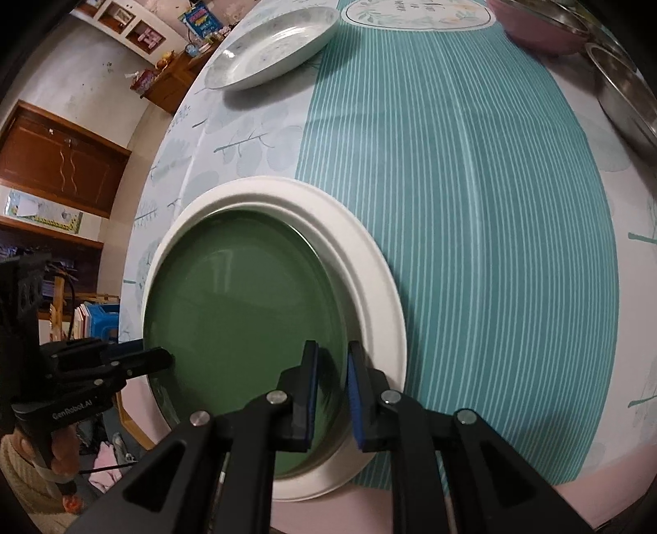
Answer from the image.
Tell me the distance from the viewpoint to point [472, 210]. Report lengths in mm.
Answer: Somewhere near 113 millimetres.
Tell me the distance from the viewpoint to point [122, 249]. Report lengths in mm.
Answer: Somewhere near 1629 millimetres.
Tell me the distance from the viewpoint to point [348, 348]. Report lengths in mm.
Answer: Somewhere near 121 millimetres.
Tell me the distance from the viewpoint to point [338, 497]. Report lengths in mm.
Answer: Somewhere near 116 millimetres.
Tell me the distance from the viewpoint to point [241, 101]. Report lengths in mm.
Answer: Somewhere near 196 millimetres.
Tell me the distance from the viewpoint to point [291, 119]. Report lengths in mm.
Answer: Somewhere near 165 millimetres.
